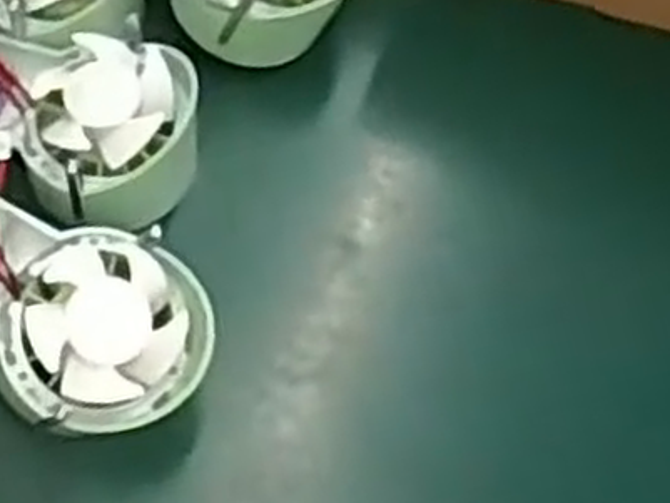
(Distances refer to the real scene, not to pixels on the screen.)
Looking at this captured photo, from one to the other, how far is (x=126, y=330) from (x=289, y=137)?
14.7 centimetres

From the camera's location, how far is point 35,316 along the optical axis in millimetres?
381

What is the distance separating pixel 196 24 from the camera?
47.0 centimetres

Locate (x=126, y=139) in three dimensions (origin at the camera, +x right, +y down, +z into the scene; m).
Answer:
(-0.070, -0.037, 0.420)

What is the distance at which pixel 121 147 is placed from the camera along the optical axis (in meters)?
0.421

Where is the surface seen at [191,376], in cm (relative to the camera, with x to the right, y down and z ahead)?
(-4.5, 3.9, 40.0)

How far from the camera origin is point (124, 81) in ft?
1.401

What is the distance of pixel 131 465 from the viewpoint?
42.5cm

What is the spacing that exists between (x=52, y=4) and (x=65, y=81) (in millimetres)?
40

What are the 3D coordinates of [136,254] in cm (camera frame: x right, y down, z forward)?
(-6.2, 0.1, 39.2)

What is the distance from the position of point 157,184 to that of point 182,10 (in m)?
0.070

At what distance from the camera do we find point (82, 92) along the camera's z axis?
1.382 feet

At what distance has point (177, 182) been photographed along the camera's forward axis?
45.6 centimetres

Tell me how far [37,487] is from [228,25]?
0.174 metres

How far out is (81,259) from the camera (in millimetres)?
395

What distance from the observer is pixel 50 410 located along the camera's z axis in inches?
15.05
